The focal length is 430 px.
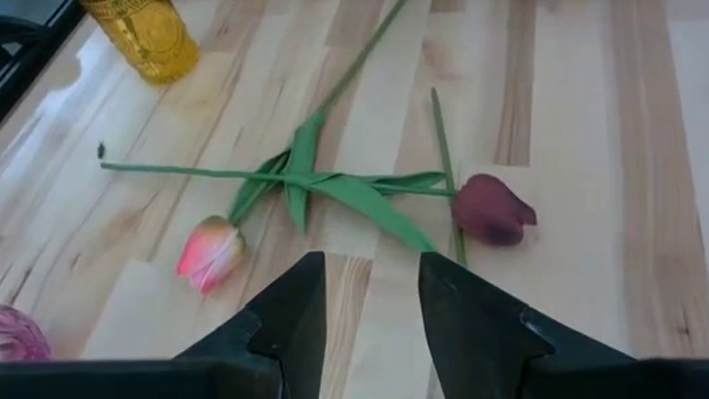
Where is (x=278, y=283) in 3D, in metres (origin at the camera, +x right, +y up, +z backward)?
(-0.015, -0.017, -0.086)

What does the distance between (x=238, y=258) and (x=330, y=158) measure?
9.9 centimetres

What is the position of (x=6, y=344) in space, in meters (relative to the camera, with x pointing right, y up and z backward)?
(-0.200, -0.084, -0.236)

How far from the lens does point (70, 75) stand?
0.435m

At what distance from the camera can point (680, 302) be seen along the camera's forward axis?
0.231 meters

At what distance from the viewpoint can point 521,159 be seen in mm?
291

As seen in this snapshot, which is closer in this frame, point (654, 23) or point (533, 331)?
point (533, 331)

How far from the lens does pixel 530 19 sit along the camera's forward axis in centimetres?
35.6

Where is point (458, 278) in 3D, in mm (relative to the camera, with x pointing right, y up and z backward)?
(21, -16, -89)

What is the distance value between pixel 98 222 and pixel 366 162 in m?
0.214

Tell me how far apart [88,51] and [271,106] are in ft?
0.830

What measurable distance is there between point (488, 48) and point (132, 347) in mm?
337

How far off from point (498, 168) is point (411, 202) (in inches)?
2.41

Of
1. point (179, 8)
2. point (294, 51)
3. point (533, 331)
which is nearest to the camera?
point (533, 331)

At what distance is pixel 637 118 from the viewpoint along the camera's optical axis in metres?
0.292

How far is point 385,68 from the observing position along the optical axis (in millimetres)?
357

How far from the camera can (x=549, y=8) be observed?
35.9 cm

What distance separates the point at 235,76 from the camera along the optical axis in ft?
1.267

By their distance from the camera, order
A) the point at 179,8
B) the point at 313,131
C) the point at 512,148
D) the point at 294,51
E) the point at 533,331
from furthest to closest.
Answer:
the point at 179,8
the point at 294,51
the point at 313,131
the point at 512,148
the point at 533,331

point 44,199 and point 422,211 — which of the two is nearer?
point 422,211

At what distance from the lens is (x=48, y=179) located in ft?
1.182

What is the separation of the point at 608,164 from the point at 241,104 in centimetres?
27.7

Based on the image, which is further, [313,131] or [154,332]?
[313,131]
